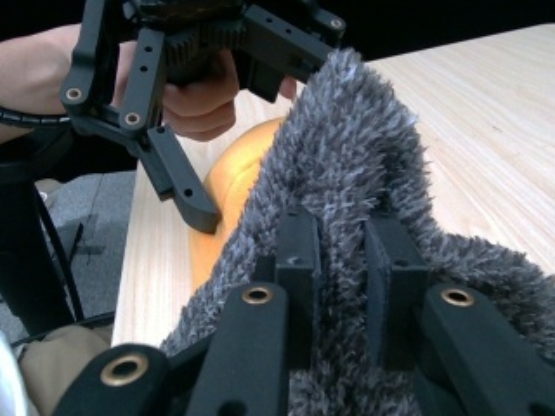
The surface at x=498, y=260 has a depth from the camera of 9.2cm.
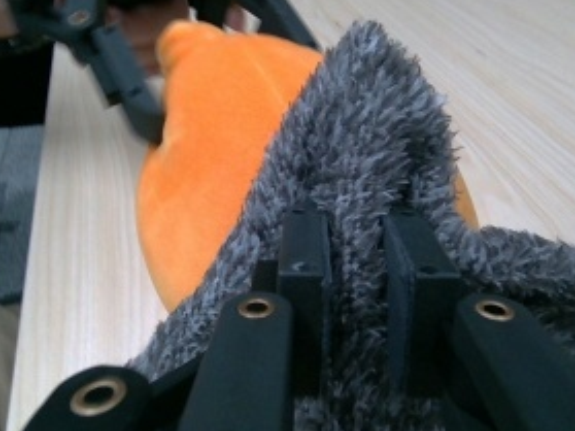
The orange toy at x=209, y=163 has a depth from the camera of 13.3cm.
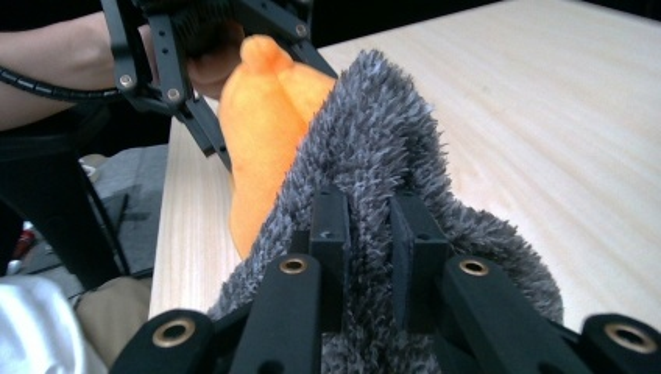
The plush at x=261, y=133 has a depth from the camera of 14.7cm.
